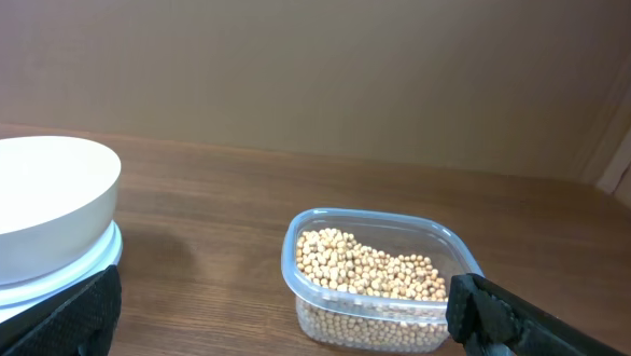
### How far should I advance the hand so its fingertips are level with the white bowl located at (x=33, y=183)? (Unit: mm) Roughly is fine.
240

### Would you say the white bowl located at (x=33, y=183) is left or right of the gripper?
left

